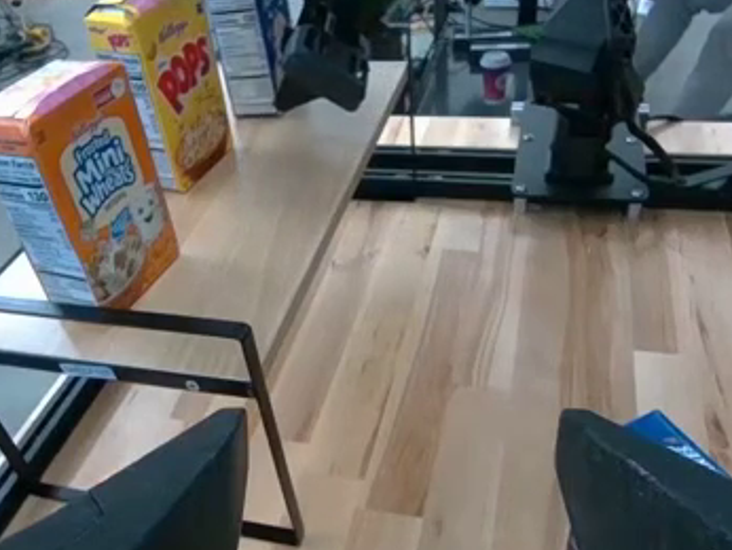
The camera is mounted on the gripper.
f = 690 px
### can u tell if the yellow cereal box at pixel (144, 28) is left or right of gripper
Easy: left.

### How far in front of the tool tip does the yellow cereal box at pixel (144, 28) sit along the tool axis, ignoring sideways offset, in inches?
14.0 in more.

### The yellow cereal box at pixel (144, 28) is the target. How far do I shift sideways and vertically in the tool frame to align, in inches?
It's 5.4 in left and 3.2 in up.

